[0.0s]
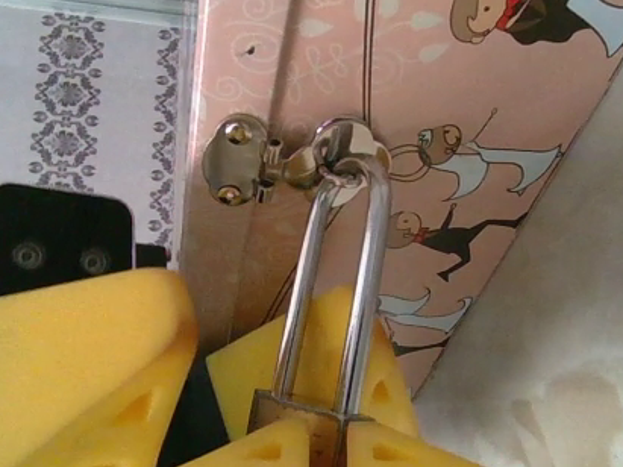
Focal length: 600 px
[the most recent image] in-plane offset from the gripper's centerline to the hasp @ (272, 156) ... 10 mm left, 34 mm up
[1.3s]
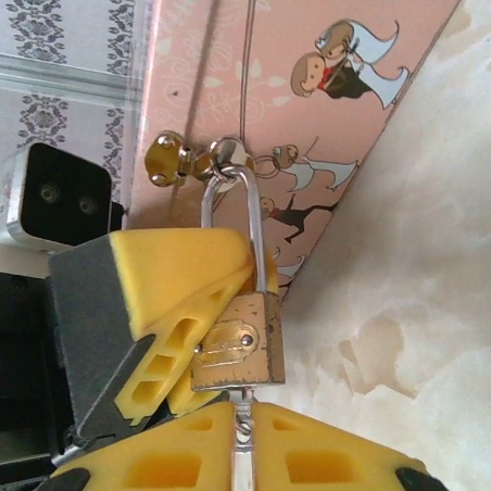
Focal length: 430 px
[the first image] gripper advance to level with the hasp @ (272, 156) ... 44 mm
